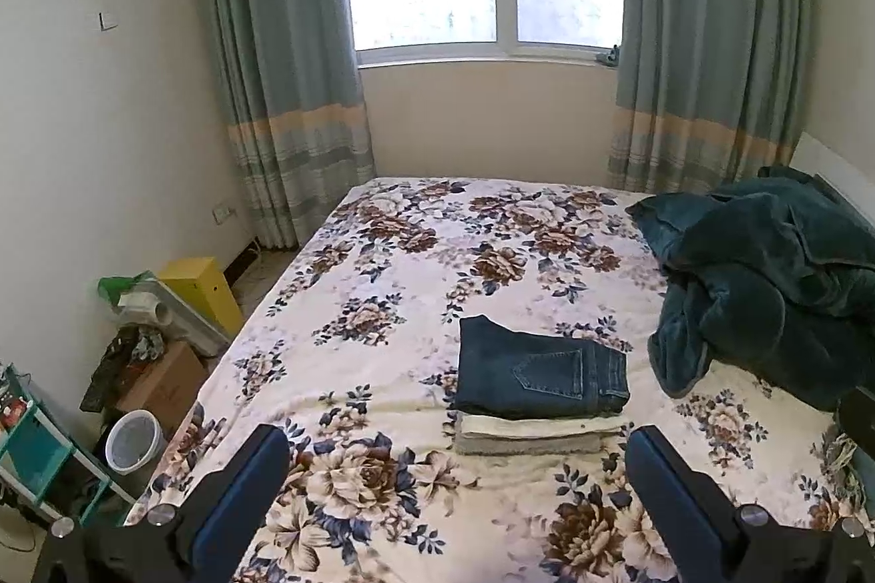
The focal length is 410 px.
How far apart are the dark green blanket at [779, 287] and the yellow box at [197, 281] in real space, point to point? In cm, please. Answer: 198.8 cm.
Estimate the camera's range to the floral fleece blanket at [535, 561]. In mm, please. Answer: 579 mm.
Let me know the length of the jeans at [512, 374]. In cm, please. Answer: 30.5 cm.
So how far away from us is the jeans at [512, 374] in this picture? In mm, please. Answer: 714 mm.
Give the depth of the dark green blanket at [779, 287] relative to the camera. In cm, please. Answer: 72.9 cm.
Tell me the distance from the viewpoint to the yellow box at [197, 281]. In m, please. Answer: 1.480 m.
